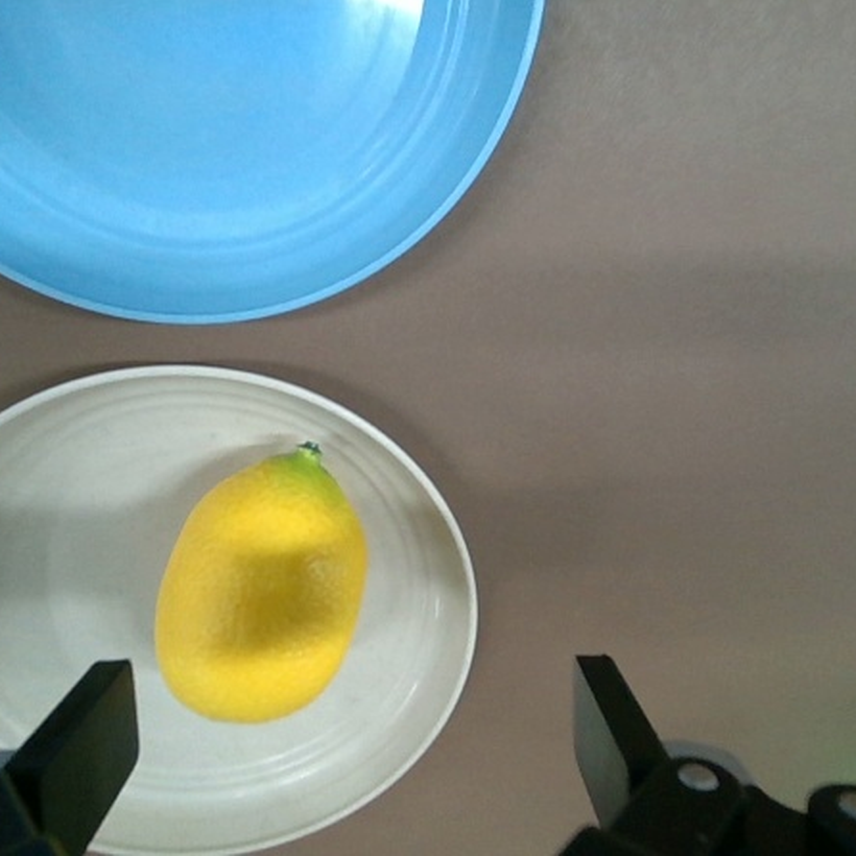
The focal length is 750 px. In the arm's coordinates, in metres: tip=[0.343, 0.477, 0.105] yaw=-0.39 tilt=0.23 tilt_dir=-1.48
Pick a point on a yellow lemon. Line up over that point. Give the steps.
Yellow lemon: at (260, 588)
Where the gripper would land: (345, 535)
Offset right in the picture ~ -0.025 m
Offset up in the picture ~ -0.007 m
Picture right, in the arm's axes = (cos(yaw), sin(yaw)) = (cos(-0.39), sin(-0.39)) = (0.925, -0.380)
Picture up, in the arm's axes = (-sin(yaw), cos(yaw)) = (0.380, 0.925)
Move = offset right * picture right + offset up * picture up = -0.025 * (0.925, -0.380) + (-0.007) * (0.380, 0.925) = (-0.026, 0.003) m
Goal = tip + move = (0.343, 0.477) + (-0.026, 0.003) = (0.317, 0.480) m
Length of the move = sqrt((-0.026)**2 + 0.003**2) = 0.026 m
Lined up before moving (within 0.02 m)? 0.026 >= 0.02, so no
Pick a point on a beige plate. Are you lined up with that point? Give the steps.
Beige plate: at (37, 530)
Where the gripper would land: (345, 535)
Offset right in the picture ~ -0.102 m
Offset up in the picture ~ -0.010 m
Picture right, in the arm's axes = (cos(yaw), sin(yaw)) = (cos(-0.39), sin(-0.39)) = (0.925, -0.380)
Picture up, in the arm's axes = (-sin(yaw), cos(yaw)) = (0.380, 0.925)
Move = offset right * picture right + offset up * picture up = -0.102 * (0.925, -0.380) + (-0.010) * (0.380, 0.925) = (-0.098, 0.030) m
Goal = tip + move = (0.343, 0.477) + (-0.098, 0.030) = (0.245, 0.507) m
Length of the move = sqrt((-0.098)**2 + 0.030**2) = 0.102 m
Lined up (within 0.02 m)? 0.102 >= 0.02, so no
